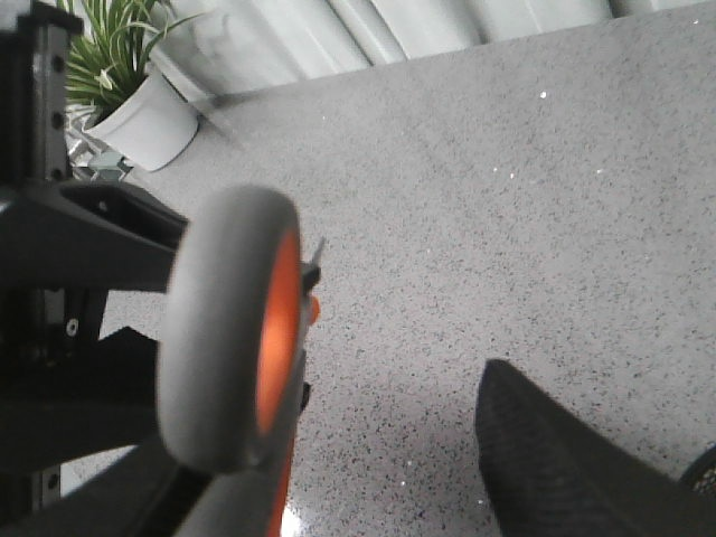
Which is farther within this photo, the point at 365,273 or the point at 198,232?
the point at 365,273

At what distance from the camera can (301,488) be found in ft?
1.335

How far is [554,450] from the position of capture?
0.258 ft

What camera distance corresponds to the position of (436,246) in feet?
1.600

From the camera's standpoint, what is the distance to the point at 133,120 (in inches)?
38.92

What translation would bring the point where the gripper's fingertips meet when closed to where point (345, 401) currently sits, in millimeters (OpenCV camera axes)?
(-14, 82, 317)

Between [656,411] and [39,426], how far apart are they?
298 mm

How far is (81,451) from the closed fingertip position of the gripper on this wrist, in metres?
0.077

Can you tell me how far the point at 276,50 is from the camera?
2.965 ft

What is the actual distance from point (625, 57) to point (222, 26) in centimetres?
66.8

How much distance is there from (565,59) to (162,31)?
70.4 centimetres

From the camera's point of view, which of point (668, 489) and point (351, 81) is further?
point (351, 81)

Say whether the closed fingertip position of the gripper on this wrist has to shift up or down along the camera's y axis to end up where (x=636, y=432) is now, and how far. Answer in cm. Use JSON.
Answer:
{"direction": "down", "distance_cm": 6.5}

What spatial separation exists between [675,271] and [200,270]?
36.1cm

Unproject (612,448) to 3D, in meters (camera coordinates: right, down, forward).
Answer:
(0.036, 0.028, 0.080)

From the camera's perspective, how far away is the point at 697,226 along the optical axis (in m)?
0.360

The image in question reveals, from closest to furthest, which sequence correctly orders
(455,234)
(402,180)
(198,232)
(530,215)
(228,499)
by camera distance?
1. (198,232)
2. (228,499)
3. (530,215)
4. (455,234)
5. (402,180)

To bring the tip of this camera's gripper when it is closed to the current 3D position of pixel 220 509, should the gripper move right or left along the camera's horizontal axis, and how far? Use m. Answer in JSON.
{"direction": "left", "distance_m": 0.022}

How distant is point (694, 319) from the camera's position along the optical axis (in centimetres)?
32.4

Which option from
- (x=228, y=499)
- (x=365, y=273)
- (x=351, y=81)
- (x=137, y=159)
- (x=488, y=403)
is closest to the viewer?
(x=228, y=499)

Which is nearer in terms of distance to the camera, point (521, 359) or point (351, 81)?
point (521, 359)

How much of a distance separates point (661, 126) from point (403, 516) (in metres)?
0.346

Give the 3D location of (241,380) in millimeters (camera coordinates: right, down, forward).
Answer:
(-13, 14, 60)

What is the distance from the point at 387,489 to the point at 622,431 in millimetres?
152

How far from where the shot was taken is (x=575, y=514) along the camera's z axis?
69mm

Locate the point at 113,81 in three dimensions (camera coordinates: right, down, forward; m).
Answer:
(-0.432, -0.306, 0.960)

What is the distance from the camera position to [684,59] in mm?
460
